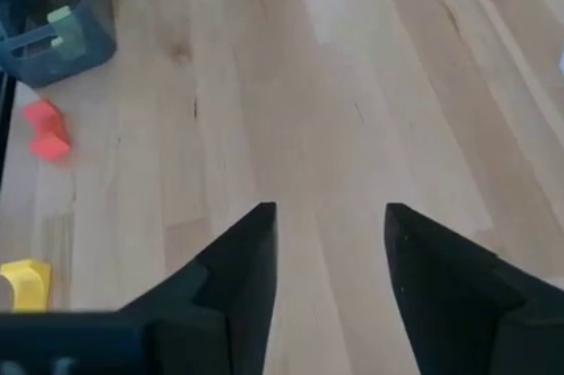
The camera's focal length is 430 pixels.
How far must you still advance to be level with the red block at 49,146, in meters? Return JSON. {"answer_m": 0.328}
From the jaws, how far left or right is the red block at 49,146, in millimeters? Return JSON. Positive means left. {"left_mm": 263}
